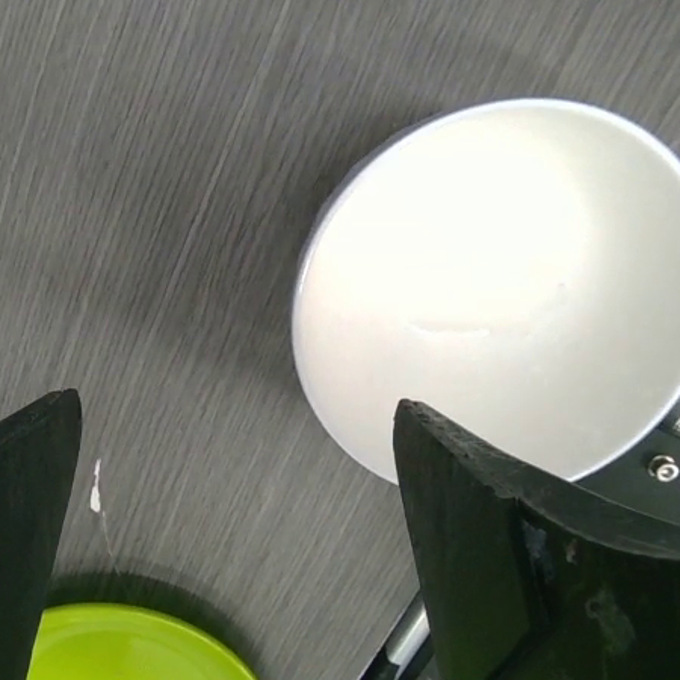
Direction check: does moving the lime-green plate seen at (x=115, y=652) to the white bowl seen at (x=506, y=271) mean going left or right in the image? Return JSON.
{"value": "right"}
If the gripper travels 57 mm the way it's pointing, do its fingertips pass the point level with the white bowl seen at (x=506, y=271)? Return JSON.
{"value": false}
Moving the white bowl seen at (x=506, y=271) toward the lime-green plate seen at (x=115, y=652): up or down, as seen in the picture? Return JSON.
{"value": "down"}
